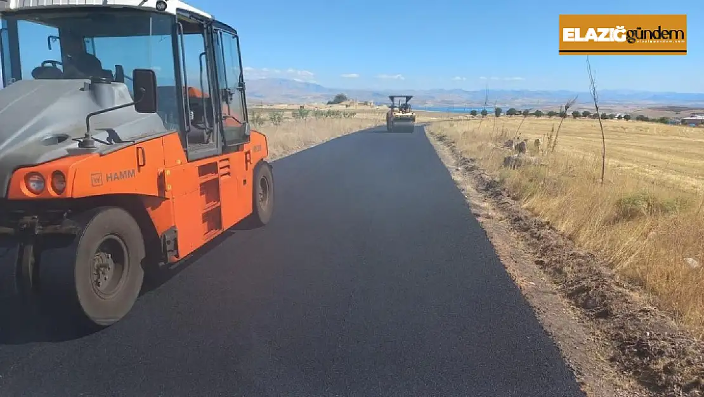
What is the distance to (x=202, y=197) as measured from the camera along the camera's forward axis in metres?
5.82

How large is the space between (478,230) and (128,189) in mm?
5345

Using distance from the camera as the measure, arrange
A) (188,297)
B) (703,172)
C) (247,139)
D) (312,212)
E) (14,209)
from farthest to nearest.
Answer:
(703,172) > (312,212) > (247,139) > (188,297) > (14,209)

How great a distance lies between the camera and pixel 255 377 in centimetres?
361

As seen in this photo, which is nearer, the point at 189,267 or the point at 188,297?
the point at 188,297

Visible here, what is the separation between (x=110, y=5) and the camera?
5008 mm

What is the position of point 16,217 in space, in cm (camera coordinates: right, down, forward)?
(-254, 14, 399)

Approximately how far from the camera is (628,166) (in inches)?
750

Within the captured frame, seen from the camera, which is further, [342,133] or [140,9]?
[342,133]

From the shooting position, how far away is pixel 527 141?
73.4 ft

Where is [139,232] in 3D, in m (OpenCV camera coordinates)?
(-1.86, 0.29, 4.62)

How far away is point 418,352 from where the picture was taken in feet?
13.2

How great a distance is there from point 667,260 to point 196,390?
5.02m

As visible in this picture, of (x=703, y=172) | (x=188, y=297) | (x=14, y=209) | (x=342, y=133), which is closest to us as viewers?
(x=14, y=209)

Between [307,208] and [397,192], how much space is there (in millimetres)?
2688

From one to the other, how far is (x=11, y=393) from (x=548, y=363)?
12.0ft

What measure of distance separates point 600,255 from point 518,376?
3.46 m

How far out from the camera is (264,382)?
140 inches

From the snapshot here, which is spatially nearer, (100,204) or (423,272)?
(100,204)

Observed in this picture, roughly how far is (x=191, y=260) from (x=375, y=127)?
42.5m

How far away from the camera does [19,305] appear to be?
468 cm

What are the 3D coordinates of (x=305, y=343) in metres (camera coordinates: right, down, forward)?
(-0.36, 1.13, 4.12)

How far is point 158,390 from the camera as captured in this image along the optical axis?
3.44 m
